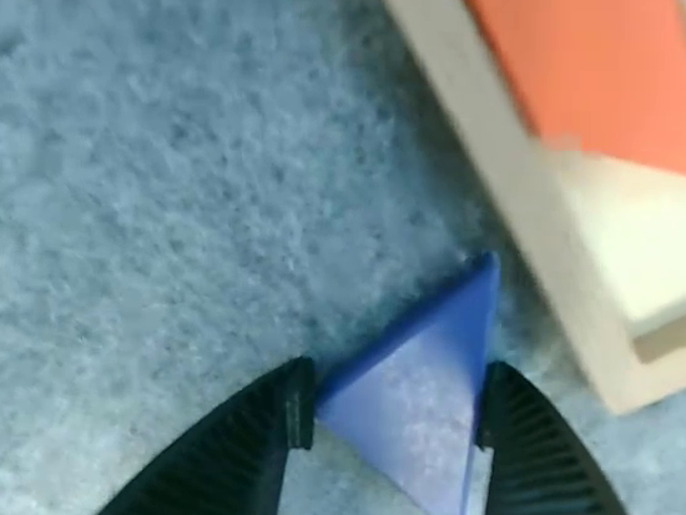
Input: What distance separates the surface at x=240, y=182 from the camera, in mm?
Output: 100 mm
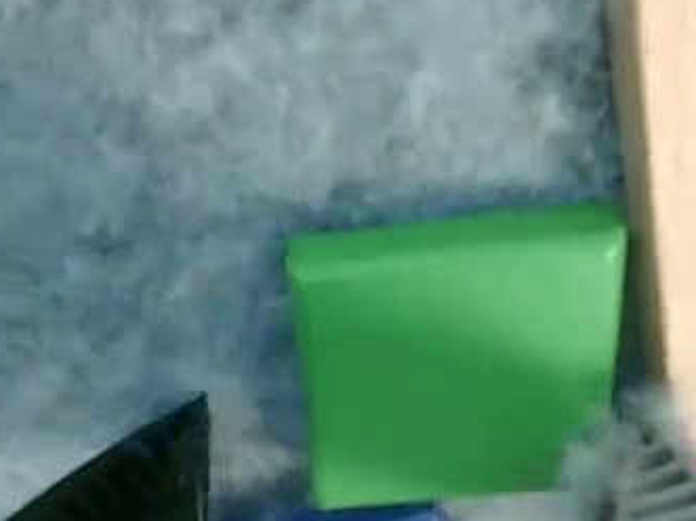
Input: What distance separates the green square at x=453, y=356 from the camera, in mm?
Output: 107 mm
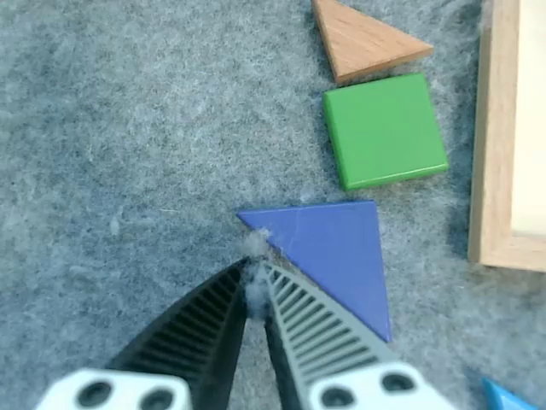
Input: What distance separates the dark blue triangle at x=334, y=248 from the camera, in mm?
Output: 127 mm
